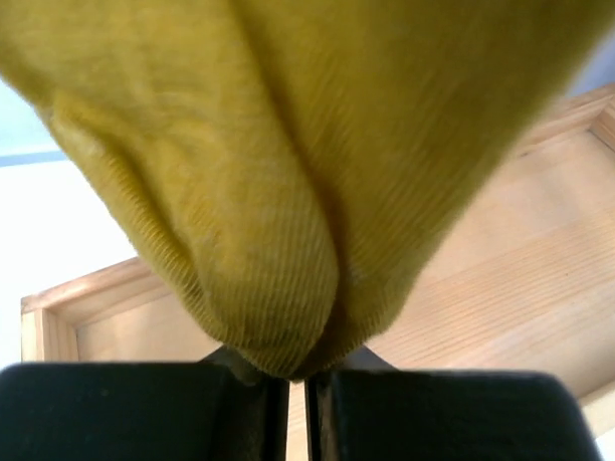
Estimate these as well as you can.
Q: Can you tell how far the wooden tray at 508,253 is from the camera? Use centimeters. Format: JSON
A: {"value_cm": 34.5}
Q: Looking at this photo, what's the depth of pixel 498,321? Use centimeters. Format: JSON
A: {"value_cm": 31.1}
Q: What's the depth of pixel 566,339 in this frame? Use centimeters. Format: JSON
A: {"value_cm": 30.0}
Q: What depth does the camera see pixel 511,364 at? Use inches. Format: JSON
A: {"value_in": 11.5}
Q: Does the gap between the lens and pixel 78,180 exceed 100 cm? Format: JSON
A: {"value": false}
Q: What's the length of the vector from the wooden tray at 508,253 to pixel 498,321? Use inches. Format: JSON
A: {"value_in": 2.7}
